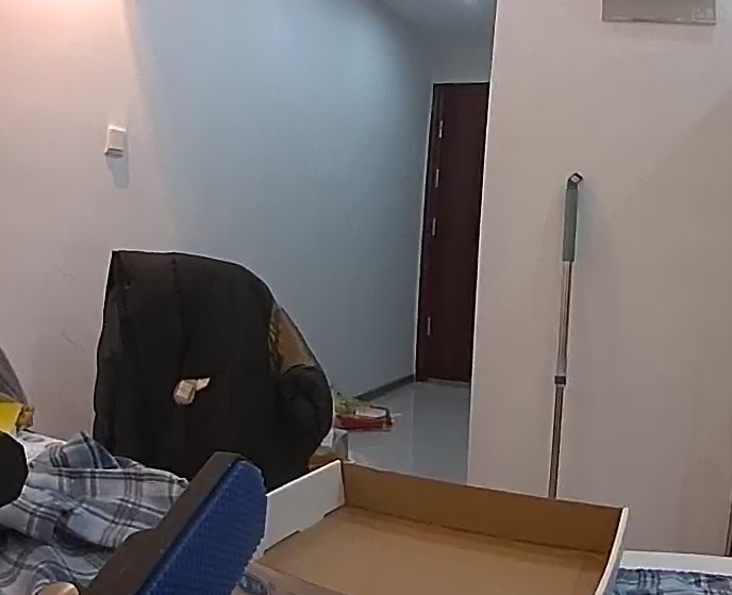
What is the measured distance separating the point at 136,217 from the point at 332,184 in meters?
1.450

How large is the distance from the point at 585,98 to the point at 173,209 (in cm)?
157.1

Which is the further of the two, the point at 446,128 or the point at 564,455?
the point at 446,128

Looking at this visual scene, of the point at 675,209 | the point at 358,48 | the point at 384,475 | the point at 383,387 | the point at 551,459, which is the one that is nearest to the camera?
the point at 384,475

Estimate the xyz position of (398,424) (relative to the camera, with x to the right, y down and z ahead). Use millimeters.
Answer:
(163, 686, 3527)

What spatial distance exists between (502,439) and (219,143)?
1.683 metres

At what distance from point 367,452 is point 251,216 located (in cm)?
120.8

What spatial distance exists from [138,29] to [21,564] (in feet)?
7.090

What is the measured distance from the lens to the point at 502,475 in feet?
5.835

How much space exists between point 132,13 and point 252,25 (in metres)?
0.748

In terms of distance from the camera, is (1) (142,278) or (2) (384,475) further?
(1) (142,278)

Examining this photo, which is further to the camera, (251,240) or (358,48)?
(358,48)

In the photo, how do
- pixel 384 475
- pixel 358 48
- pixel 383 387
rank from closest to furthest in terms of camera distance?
pixel 384 475, pixel 358 48, pixel 383 387

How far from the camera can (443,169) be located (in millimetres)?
4594

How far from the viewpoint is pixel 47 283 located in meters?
1.918

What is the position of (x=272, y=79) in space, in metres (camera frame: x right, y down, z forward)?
(-0.469, -0.997, 2.930)

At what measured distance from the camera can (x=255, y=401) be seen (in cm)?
158.8

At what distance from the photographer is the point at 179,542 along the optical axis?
92mm

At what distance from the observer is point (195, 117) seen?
2491 mm

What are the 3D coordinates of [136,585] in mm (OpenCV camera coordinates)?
(-34, 39, 82)

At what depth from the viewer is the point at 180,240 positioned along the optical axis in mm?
2502

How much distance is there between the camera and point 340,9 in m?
3.391

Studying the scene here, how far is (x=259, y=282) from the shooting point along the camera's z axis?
66.30 inches
